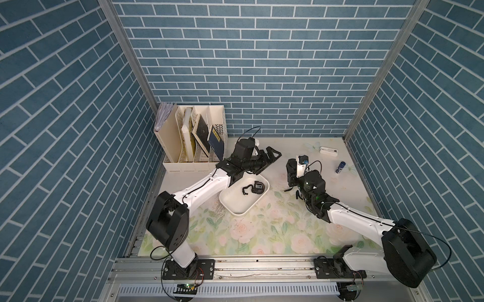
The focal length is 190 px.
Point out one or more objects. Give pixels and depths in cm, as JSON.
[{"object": "white rectangular box", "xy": [333, 152], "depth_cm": 113.9}, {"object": "aluminium mounting rail", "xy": [236, 280], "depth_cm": 73.1}, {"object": "blue cover book", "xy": [217, 144], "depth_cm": 105.1}, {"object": "small blue bottle", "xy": [342, 164], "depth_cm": 99.2}, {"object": "beige file folder", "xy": [166, 128], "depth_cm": 87.8}, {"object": "white and yellow book", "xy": [187, 129], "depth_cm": 89.5}]
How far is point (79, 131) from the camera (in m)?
0.606
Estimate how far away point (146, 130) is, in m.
0.990
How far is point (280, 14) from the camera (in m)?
0.744
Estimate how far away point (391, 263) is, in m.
0.447
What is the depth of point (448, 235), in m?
0.628
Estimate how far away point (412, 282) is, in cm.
42.1
